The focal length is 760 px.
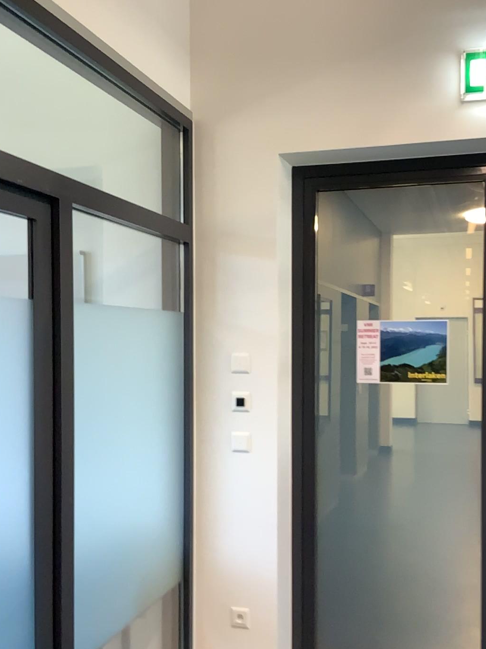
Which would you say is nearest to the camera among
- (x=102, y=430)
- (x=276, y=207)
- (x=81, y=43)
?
(x=81, y=43)

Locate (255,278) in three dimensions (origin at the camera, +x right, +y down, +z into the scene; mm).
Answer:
(56, -210, 3446)

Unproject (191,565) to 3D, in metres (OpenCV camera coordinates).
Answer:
(-0.24, 1.12, 3.49)

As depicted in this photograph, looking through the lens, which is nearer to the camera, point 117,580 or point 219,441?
point 117,580

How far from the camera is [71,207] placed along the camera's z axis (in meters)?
2.47

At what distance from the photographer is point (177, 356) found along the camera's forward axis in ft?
11.5

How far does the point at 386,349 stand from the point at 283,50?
142 centimetres

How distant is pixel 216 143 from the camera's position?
3.50 metres

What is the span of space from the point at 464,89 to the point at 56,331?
1964mm

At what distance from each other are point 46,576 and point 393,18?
261cm

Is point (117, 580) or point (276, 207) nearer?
point (117, 580)

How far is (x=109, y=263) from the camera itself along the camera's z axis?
3.62 m

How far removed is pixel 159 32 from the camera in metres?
3.21

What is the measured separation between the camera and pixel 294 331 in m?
3.45

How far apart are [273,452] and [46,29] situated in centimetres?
196

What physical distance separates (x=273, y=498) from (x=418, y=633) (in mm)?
975

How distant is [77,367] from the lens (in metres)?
2.57

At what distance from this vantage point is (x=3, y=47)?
12.7ft

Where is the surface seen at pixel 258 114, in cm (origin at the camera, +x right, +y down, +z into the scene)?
(7, -94, 345)

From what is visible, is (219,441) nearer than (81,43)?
No

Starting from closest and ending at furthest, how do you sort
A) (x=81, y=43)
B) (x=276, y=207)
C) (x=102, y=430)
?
(x=81, y=43) → (x=102, y=430) → (x=276, y=207)

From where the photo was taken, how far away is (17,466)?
224 cm

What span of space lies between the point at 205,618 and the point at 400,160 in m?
2.26
